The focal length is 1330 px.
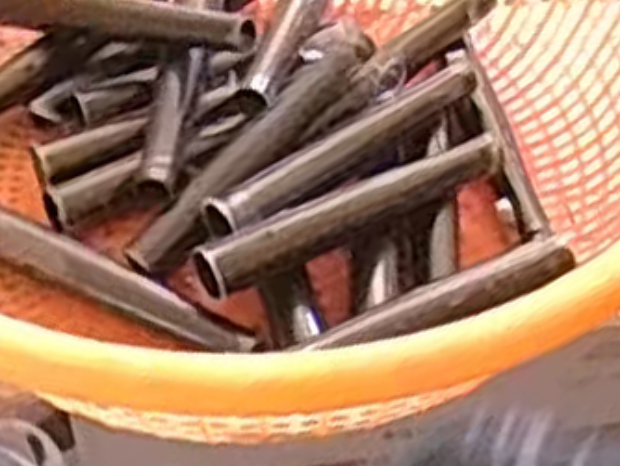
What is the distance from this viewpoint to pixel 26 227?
572 mm

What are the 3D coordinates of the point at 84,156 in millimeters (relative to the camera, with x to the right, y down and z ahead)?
(-102, -35, 605)

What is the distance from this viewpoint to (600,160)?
613 millimetres

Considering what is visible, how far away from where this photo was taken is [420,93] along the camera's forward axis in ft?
2.01

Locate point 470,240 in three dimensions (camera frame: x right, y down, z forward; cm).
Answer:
(7.2, 0.3, 59.4)

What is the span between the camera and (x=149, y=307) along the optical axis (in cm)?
56.0

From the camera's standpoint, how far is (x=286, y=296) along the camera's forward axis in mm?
566

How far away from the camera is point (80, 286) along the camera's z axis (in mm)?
563

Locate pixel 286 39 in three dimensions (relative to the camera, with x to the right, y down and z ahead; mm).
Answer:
(-11, -92, 633)

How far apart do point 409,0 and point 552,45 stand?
0.293 feet

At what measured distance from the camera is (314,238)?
1.825 ft

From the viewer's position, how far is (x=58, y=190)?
59.3 cm

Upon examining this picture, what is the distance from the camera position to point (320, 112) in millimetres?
601

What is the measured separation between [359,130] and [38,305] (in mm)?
161

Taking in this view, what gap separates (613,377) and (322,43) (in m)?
0.20
